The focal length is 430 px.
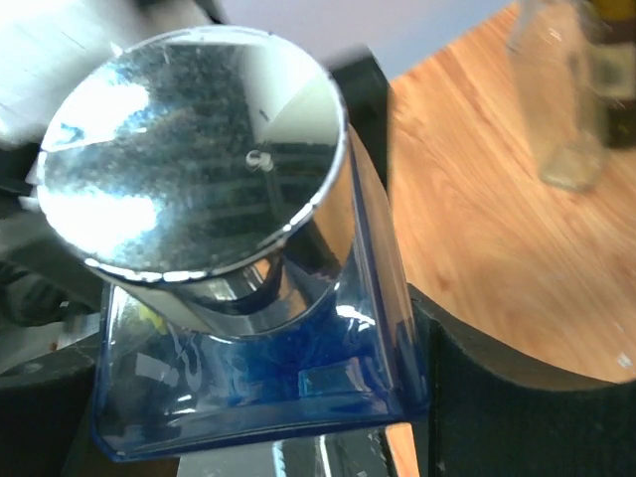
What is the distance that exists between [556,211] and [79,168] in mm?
472

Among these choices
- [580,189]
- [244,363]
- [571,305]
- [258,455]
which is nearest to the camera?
[244,363]

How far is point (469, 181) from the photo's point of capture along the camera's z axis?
510mm

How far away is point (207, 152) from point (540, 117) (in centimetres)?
40.2

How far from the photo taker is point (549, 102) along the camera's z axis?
0.359 m

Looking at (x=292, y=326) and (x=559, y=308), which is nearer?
(x=292, y=326)

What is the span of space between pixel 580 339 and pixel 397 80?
44.6 centimetres

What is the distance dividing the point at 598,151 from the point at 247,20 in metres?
0.471

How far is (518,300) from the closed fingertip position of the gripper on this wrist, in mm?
344

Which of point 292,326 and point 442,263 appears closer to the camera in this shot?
point 292,326

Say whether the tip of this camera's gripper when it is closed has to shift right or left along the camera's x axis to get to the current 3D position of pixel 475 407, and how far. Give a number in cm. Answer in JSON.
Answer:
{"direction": "right", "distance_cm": 3.2}

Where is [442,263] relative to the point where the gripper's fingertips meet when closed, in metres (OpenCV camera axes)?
(0.147, 0.010, 0.334)

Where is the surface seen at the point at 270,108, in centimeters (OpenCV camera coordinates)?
(-0.7, -2.0, 6.4)

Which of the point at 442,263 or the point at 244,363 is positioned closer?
the point at 244,363

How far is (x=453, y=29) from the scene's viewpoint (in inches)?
25.39

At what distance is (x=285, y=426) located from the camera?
0.261 feet

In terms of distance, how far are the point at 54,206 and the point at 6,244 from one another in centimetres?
10.1

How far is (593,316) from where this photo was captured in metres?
0.381

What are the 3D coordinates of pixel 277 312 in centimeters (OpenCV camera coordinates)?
(-0.7, 1.3, 7.5)

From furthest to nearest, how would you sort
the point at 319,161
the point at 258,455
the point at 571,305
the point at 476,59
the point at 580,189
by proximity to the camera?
1. the point at 476,59
2. the point at 258,455
3. the point at 580,189
4. the point at 571,305
5. the point at 319,161

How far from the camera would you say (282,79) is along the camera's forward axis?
0.066 metres

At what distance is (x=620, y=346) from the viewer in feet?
1.185

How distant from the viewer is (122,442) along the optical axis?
0.079 m

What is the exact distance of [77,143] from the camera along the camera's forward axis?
65 millimetres

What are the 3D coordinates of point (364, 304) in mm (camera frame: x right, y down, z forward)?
(9, 13, 87)

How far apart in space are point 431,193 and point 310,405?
0.481 m

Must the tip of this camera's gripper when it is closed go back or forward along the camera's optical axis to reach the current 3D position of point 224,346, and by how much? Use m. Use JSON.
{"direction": "back", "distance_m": 0.064}
